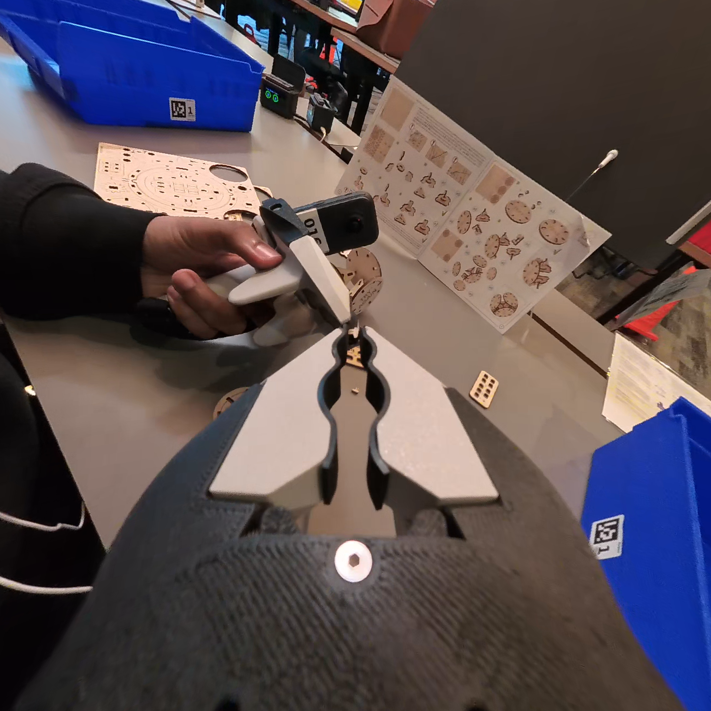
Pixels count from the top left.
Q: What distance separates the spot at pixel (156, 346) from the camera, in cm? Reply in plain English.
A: The depth is 25.0 centimeters.
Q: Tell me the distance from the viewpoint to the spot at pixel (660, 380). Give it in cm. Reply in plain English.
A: Roughly 51.9 centimeters.
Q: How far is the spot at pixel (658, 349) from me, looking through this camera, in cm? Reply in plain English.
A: 244.0 centimeters from the camera.
